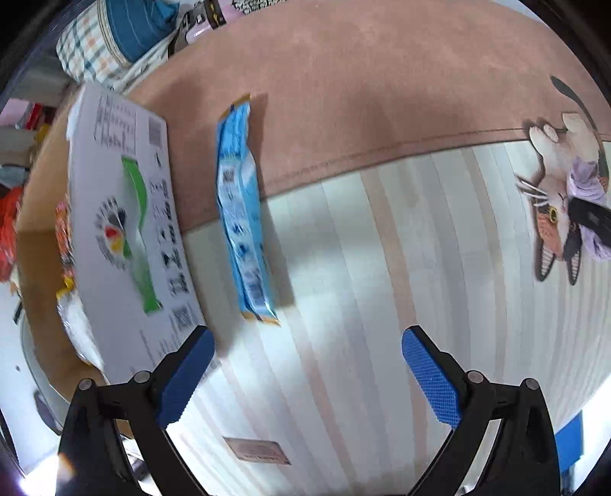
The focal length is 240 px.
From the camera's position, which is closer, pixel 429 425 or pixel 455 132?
pixel 455 132

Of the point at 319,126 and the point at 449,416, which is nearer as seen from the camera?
the point at 449,416

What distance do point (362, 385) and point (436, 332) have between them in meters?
0.07

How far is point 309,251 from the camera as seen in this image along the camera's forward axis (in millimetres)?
153

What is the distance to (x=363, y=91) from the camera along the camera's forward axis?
0.13 m

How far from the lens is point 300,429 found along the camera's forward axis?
17.1 centimetres

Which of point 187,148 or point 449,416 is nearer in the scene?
point 449,416

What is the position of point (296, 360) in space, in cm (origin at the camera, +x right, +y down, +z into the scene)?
(-0.7, 7.5, 16.3)

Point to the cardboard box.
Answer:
[34,245]

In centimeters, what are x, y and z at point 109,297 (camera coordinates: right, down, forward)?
(-10.4, 2.0, 9.1)

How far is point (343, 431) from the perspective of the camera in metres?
0.16

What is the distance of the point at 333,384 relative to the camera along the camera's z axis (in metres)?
0.16

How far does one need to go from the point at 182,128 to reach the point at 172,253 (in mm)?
111

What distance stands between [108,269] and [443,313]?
210 millimetres

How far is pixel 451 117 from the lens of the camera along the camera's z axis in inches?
4.85

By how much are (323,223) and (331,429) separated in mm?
174

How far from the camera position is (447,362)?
7.2 centimetres

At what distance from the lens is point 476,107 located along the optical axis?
11.7cm
